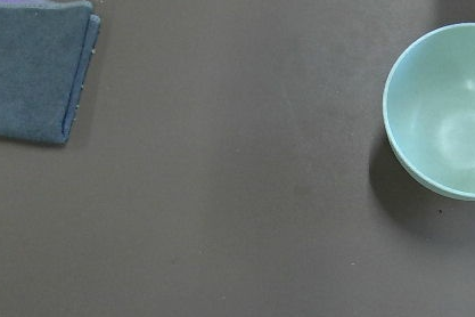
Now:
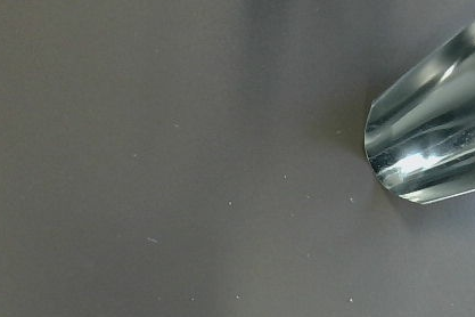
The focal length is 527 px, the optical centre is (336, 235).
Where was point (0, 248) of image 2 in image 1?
out of view
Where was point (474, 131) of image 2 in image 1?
out of view
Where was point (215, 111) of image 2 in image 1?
out of view
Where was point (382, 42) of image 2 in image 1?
out of view
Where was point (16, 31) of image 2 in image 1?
out of view
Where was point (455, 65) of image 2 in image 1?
out of view
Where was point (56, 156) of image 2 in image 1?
out of view
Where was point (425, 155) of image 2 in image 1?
out of view
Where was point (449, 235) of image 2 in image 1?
out of view
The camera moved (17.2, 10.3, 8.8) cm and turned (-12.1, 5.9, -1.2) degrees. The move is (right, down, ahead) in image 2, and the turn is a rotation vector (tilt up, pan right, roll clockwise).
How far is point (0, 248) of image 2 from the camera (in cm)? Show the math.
Same point in image 1: out of view, so can't triangulate
Estimated depth ~ 30.6 cm
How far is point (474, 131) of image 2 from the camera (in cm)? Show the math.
Same point in image 1: out of view, so can't triangulate
Estimated depth ~ 30.9 cm
